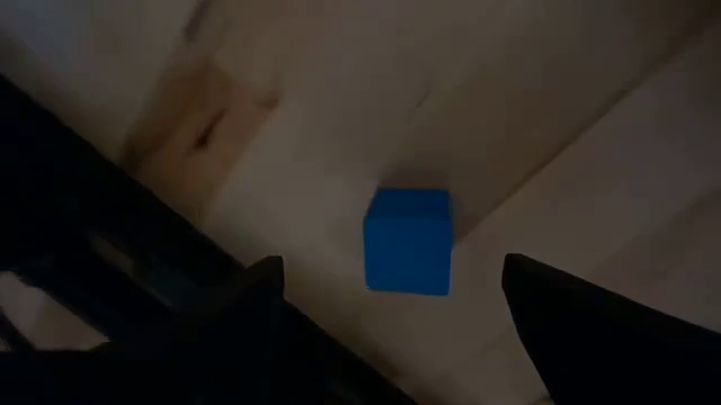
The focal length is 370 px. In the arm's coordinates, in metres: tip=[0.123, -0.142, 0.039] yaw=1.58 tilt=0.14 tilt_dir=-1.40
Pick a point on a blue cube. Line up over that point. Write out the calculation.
Blue cube: at (408, 239)
Going straight down, the gripper lands at: (398, 252)
Offset right in the image ≈ 0.003 m
Offset up in the image ≈ 0.006 m
Image right, in the arm's axes = (cos(yaw), sin(yaw)) = (cos(1.58), sin(1.58)) = (-0.009, 1.000)
Image up, in the arm's axes = (-sin(yaw), cos(yaw)) = (-1.000, -0.009)
Move = offset right × image right + offset up × image up = 0.003 × (-0.009, 1.000) + 0.006 × (-1.000, -0.009) = (-0.006, 0.003) m
Target = tip + move = (0.123, -0.142) + (-0.006, 0.003) = (0.117, -0.139) m
Length of the move = √((-0.006)² + 0.003²) = 0.007 m
Already lined up (within 0.02 m)? 0.007 < 0.02, so yes
